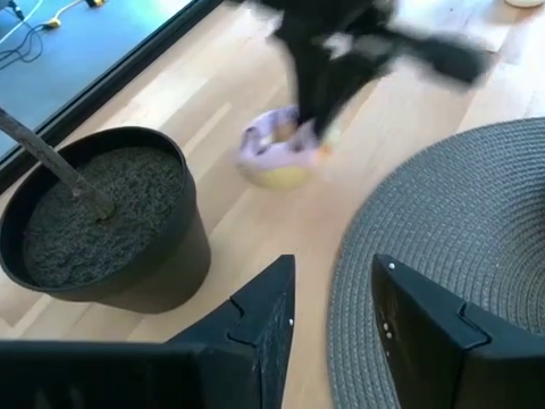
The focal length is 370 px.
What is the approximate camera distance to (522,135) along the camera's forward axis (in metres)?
0.310

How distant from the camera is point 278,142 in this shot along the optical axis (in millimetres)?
288

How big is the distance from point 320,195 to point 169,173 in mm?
129

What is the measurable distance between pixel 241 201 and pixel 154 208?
103 millimetres

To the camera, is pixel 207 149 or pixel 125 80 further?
pixel 125 80

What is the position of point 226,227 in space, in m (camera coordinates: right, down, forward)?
(-0.039, 0.020, 0.314)

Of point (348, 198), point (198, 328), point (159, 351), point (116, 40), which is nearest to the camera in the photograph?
point (159, 351)

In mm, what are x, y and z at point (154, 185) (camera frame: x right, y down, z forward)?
(-77, -12, 247)

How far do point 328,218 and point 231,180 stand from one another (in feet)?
0.331

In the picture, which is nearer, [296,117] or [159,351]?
[159,351]

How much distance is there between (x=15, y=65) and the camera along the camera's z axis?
2.471m

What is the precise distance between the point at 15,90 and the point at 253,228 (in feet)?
8.531

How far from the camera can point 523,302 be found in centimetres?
23.3

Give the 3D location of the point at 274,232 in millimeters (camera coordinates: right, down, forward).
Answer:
(2, 23, 303)

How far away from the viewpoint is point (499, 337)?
0.058 meters

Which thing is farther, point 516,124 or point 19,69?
point 19,69

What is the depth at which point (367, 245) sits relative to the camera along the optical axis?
0.911 ft

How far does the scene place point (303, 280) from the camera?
274 mm

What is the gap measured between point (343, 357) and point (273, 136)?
0.168 m

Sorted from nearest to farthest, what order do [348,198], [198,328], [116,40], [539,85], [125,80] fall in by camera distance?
[198,328] → [348,198] → [539,85] → [125,80] → [116,40]

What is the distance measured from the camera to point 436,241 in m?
0.269

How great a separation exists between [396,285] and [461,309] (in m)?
0.015

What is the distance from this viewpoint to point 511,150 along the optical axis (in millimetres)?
303
